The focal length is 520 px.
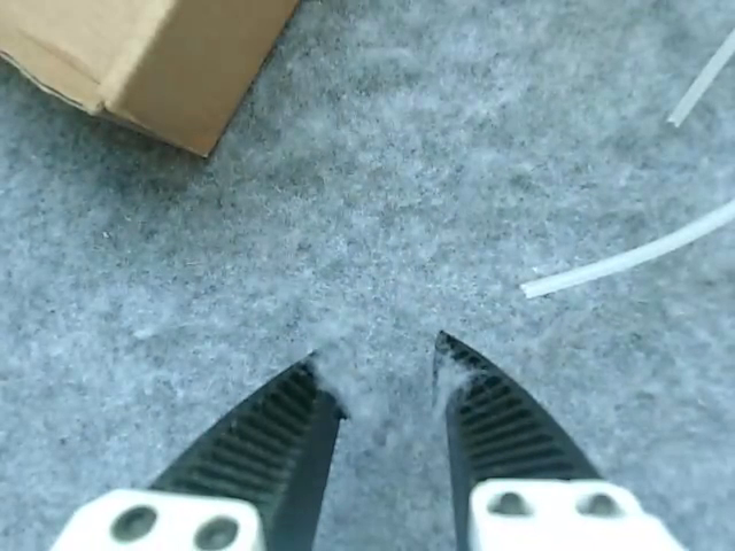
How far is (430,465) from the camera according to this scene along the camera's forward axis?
0.13 meters

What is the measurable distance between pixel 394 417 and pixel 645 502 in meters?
0.06

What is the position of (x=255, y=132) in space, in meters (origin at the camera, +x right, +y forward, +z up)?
(-0.031, 0.144, 0.039)

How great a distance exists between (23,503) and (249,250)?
9.9cm

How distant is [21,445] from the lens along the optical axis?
0.15 metres

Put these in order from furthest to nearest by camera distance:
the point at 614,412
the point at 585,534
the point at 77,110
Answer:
the point at 77,110
the point at 614,412
the point at 585,534

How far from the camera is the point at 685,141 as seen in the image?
0.410ft

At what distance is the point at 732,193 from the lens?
4.81 inches

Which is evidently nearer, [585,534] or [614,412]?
[585,534]

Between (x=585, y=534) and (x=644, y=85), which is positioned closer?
(x=585, y=534)

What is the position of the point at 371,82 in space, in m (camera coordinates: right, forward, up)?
(0.001, 0.139, 0.051)

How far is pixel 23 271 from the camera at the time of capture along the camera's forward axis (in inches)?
6.10

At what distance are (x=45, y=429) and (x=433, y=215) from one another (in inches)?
4.94

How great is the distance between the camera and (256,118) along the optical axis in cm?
14.5

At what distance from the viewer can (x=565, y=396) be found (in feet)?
0.41

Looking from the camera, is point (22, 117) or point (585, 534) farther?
point (22, 117)

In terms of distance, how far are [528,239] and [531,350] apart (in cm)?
2.8

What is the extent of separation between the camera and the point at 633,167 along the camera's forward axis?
12.6 cm

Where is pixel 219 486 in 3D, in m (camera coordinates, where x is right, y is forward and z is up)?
(-0.024, 0.085, -0.035)

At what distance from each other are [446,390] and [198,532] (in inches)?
2.25

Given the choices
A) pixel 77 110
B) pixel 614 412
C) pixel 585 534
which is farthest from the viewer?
pixel 77 110

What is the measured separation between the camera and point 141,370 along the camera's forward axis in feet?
0.47

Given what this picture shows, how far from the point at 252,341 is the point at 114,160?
0.07 metres
